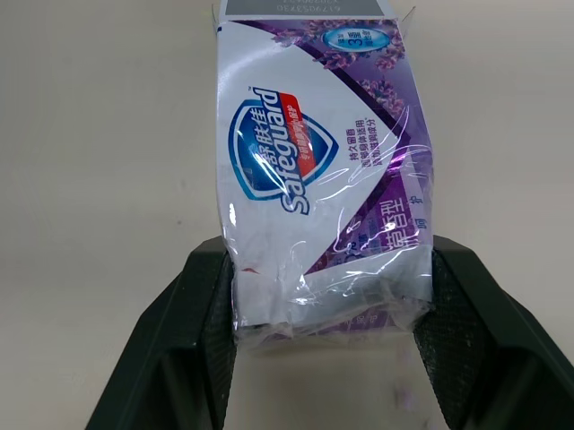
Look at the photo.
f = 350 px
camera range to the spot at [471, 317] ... 63 millimeters.
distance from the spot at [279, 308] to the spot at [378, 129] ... 49 millimeters.
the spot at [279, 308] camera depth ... 72 millimeters.
